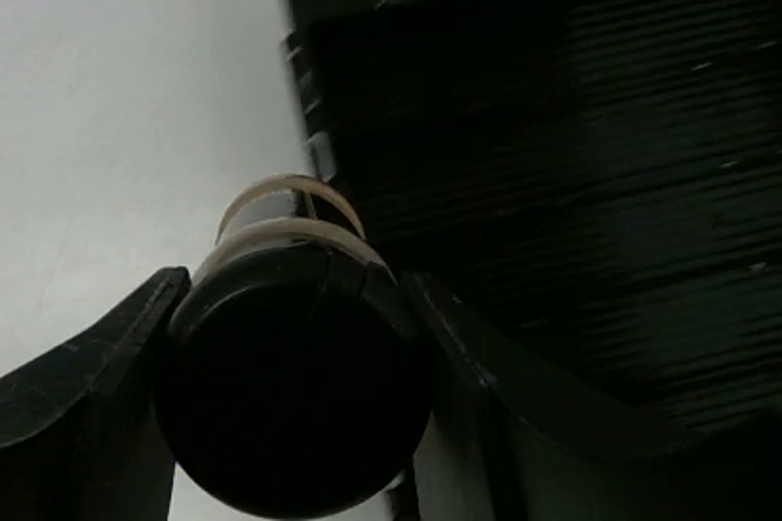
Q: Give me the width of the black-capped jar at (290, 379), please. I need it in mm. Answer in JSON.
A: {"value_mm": 40}
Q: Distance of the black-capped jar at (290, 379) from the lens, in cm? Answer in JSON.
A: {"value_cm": 10.8}
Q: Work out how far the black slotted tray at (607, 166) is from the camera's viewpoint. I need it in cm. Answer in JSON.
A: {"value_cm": 31.2}
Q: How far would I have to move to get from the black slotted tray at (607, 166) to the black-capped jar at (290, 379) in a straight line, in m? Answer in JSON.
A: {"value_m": 0.246}
